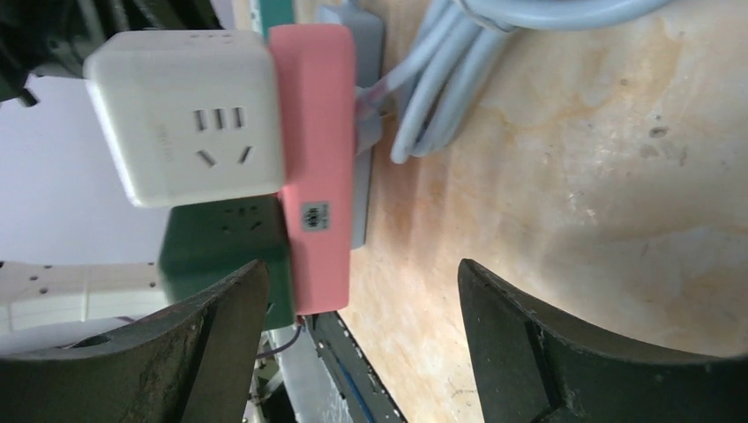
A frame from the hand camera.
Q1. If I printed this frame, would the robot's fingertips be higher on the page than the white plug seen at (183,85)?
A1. No.

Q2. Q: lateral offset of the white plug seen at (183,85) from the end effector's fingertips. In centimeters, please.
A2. 5.7 cm left.

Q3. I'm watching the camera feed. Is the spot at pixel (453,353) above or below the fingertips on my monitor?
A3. Below.

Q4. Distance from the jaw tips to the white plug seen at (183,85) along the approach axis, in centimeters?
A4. 2.8 cm.

